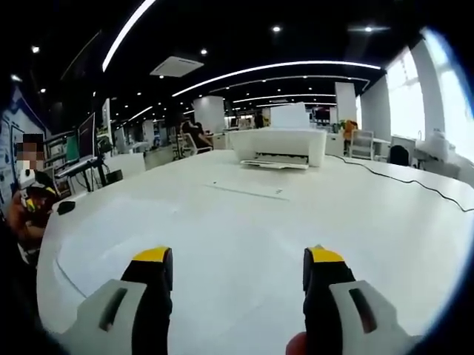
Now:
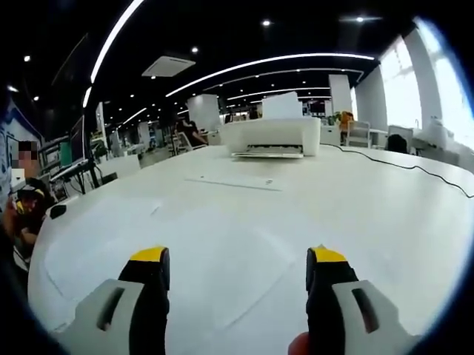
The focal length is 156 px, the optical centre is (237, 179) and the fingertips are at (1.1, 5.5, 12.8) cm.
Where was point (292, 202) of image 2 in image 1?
[298, 211]
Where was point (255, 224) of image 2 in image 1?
[262, 230]
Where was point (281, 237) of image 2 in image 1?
[288, 241]
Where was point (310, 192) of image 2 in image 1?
[315, 203]
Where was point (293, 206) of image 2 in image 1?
[299, 215]
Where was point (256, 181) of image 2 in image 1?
[265, 189]
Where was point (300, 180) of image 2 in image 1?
[305, 190]
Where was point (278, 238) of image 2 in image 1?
[285, 242]
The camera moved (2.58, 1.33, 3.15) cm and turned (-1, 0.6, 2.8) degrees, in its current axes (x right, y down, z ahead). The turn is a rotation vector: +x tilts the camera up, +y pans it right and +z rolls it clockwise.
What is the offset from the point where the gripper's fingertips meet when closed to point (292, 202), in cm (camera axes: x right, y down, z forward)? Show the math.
In image 1: (298, 211)
Lens distortion: small
With the camera's turn undone = (298, 211) rotated by (1, -0.6, -2.8) degrees = (297, 205)
Parallax in x = 297 - 292 = 5 px, too small to triangulate
Depth by eye ≈ 25.6 cm
Right of the camera ≈ 9.5 cm
Down from the camera ≈ 3.9 cm
Offset = (right, down, depth) - fingertips = (9.5, 3.9, 25.6) - (1.1, 5.5, 12.8) = (8.4, -1.6, 12.8) cm
Between the fingers? no
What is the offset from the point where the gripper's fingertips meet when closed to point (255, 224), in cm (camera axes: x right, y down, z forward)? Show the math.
In image 1: (262, 230)
Lens distortion: too large to triangulate
Depth by eye ≈ 21.3 cm
Right of the camera ≈ 2.5 cm
Down from the camera ≈ 6.3 cm
Offset = (right, down, depth) - fingertips = (2.5, 6.3, 21.3) - (1.1, 5.5, 12.8) = (1.4, 0.8, 8.5) cm
Between the fingers? no
